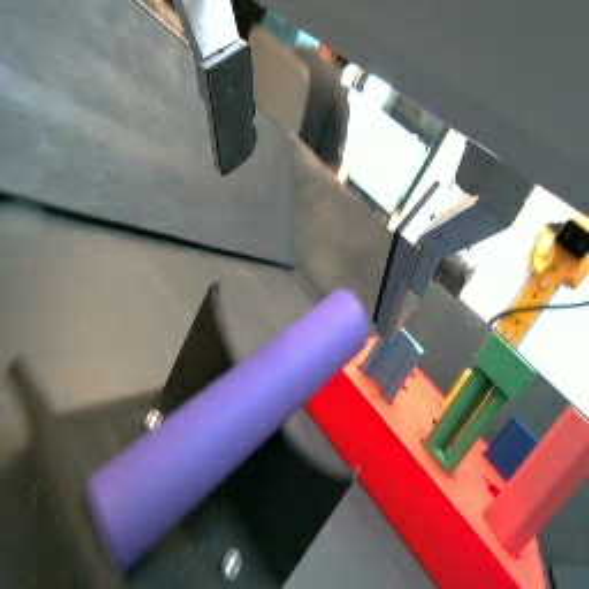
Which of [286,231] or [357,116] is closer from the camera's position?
[286,231]

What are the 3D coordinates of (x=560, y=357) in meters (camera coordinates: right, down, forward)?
(1.381, 0.242, 1.804)

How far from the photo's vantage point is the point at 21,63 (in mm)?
295

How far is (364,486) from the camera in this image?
1.069 feet

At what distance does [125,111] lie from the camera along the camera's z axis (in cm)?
37.8

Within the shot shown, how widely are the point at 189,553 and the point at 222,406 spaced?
6.1cm

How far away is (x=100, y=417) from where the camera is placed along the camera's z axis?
0.195m

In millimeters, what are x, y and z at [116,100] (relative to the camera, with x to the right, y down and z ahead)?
(-178, -151, 369)

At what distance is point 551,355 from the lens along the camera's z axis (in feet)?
5.974

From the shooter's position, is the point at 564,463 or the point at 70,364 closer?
the point at 70,364

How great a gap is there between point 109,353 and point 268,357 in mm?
126

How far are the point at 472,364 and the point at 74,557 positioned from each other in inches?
21.84

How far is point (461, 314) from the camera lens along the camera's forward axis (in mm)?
562

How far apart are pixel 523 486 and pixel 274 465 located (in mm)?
227

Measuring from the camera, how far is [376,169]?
2.875 m

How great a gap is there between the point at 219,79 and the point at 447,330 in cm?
52.1

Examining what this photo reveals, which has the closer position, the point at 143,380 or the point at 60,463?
the point at 60,463

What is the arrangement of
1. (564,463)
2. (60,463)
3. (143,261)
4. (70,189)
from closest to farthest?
(60,463), (564,463), (70,189), (143,261)

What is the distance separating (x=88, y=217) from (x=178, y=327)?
125 millimetres

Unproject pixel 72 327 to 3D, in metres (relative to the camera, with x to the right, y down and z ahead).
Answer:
(-0.143, 0.017, 0.237)

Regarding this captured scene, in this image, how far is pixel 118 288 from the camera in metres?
0.296

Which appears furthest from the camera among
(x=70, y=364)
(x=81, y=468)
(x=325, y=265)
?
(x=325, y=265)

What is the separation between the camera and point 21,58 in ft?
0.968
